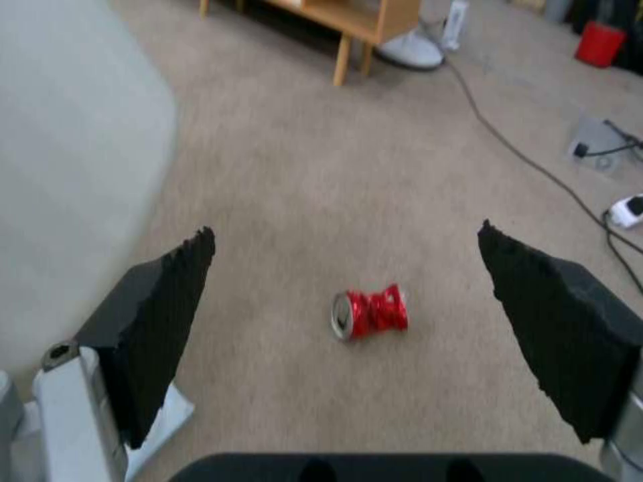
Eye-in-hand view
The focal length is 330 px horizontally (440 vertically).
**The length of the red can is what?**
about 4.6in

**the depth at the red can?**
about 19.7in

